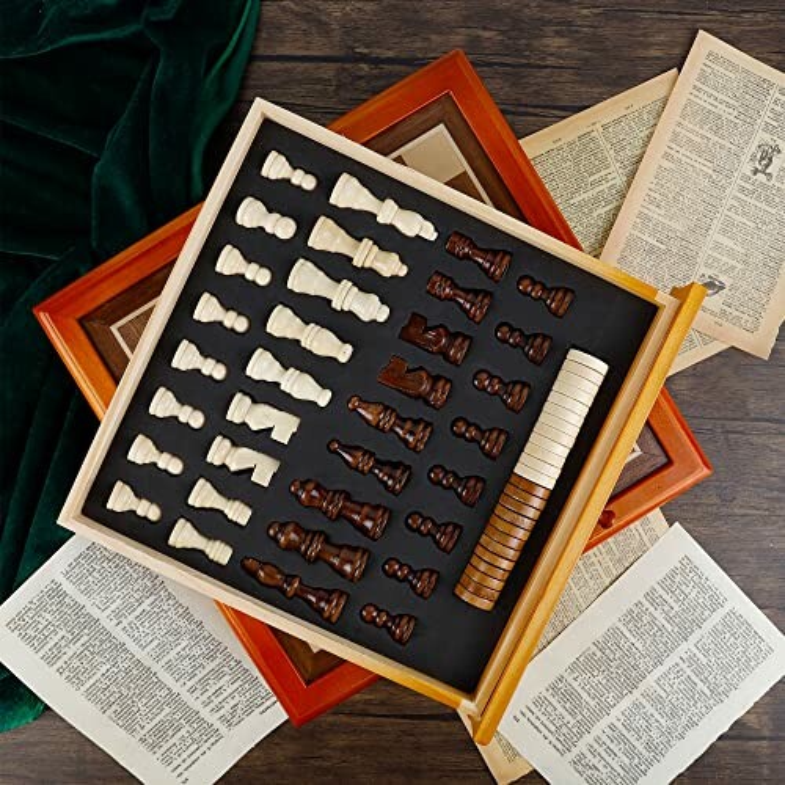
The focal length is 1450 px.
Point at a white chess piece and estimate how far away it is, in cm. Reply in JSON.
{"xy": [380, 208], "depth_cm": 96.9}
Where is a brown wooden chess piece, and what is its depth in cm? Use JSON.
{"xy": [297, 589], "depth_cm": 97.0}
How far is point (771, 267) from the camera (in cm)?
115.9
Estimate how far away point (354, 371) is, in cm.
97.9
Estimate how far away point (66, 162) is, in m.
1.14
